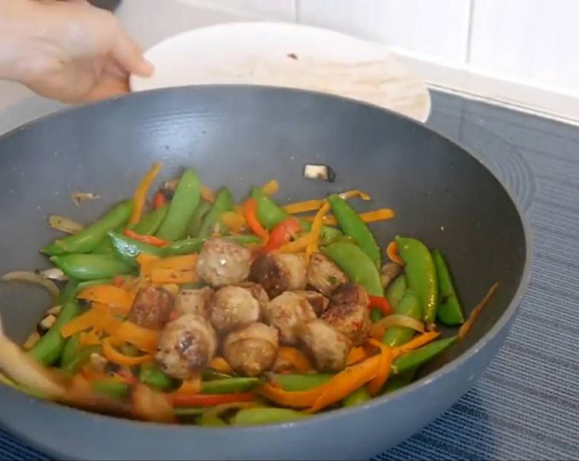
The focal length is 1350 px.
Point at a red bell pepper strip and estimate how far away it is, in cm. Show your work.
Location: (209, 399)
Opposite edges: (171, 400), (255, 396)
Span in pixels = sqrt((255 - 171)**2 + (400 - 396)**2) = 84 px
Real span ~ 4.7 cm
Depth = focal length * real span / span in pixels = 1350 * 4.7 / 84 = 75.5 cm
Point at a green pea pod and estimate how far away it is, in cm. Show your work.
Location: (91, 232)
Opposite edges: (51, 255), (132, 208)
Span in pixels = sqrt((132 - 51)**2 + (255 - 208)**2) = 94 px
Real span ~ 6.4 cm
Depth = focal length * real span / span in pixels = 1350 * 6.4 / 94 = 91.9 cm
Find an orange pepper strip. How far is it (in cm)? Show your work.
Location: (346, 383)
Opposite edges: (306, 411), (381, 357)
Span in pixels = sqrt((381 - 306)**2 + (411 - 357)**2) = 92 px
Real span ~ 5.2 cm
Depth = focal length * real span / span in pixels = 1350 * 5.2 / 92 = 76.3 cm
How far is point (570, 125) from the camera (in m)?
1.105
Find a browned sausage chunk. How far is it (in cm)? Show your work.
Location: (186, 346)
Opposite edges: (166, 373), (205, 320)
Span in pixels = sqrt((205 - 166)**2 + (373 - 320)**2) = 66 px
Real span ~ 3.8 cm
Depth = focal length * real span / span in pixels = 1350 * 3.8 / 66 = 77.7 cm
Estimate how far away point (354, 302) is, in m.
0.822
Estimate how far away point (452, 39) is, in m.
1.132
